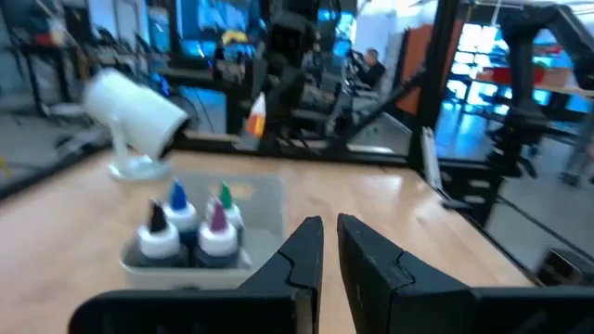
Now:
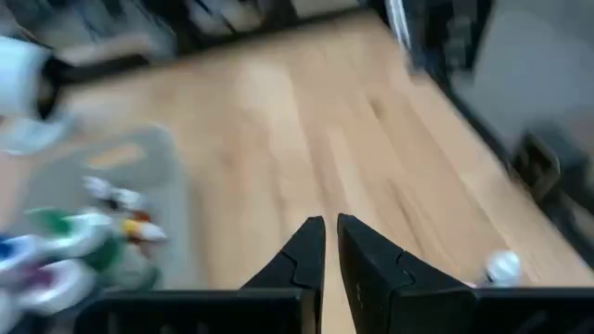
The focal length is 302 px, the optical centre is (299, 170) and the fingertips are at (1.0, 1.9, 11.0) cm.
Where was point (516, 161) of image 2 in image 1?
[540, 273]
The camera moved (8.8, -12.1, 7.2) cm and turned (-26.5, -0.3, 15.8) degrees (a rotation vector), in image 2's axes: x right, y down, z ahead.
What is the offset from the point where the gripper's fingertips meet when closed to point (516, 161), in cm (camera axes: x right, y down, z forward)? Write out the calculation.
Match in image 1: (540, 273)
Lens distortion: small
Without the rotation = (540, 273) rotated by (26.5, 0.3, -15.8) degrees = (543, 61)
Parallax in y = 61 − 161 = -100 px
Pixels from centre = 61 − 170 = -109 px
Depth = (focal length × move down − pixels from centre × move ahead) / parallax = (302 × (-12.1) − (-109) × 7.2) / (-100) = (-3654.2 − (-784.8)) / (-100) = -2869.4 / (-100) = 28.7 cm
Right of the camera ≈ 21.0 cm
Down from the camera ≈ -0.8 cm
From the fingertips = (right, down, depth) − fingertips = (21.0, -0.8, 28.7) − (1.0, 1.9, 11.0) = (20.0, -2.7, 17.7) cm
Between the fingers? no
